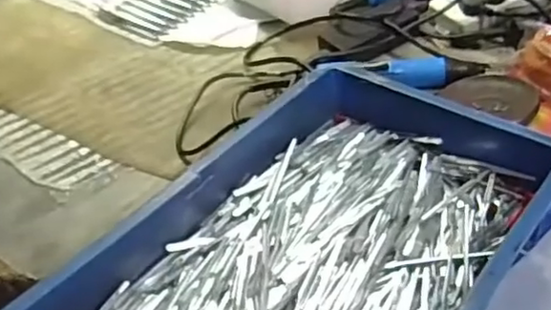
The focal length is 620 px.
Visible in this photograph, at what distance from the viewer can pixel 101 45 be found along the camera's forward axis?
0.927 meters

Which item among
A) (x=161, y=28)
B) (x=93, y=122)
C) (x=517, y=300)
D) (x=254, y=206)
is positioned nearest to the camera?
(x=517, y=300)

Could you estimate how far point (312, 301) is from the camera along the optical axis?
19.79 inches

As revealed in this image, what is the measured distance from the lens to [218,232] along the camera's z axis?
23.28 inches

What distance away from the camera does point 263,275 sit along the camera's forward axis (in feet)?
1.747

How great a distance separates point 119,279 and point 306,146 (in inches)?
8.88

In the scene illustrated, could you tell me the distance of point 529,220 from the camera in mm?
480

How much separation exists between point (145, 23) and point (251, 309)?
0.565 m

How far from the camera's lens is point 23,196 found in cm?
71.3

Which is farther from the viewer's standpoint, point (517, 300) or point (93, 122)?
point (93, 122)

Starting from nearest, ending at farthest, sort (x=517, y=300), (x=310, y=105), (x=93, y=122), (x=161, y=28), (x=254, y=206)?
(x=517, y=300), (x=254, y=206), (x=310, y=105), (x=93, y=122), (x=161, y=28)

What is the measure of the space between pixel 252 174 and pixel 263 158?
0.019m

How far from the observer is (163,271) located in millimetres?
560

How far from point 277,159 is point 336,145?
2.48 inches

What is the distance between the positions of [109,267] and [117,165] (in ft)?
0.686

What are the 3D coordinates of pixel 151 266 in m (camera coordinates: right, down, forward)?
(-0.103, 0.097, 0.563)

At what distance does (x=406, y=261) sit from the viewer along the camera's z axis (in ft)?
1.732

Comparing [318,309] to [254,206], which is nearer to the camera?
[318,309]

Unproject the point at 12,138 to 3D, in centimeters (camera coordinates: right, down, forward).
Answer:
(-29.5, -1.6, 79.7)

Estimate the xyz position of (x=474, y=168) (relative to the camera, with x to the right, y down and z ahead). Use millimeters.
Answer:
(198, 13, 598)

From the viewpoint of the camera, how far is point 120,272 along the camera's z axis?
0.547m

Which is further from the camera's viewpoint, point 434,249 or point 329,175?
point 329,175

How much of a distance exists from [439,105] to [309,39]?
0.274m
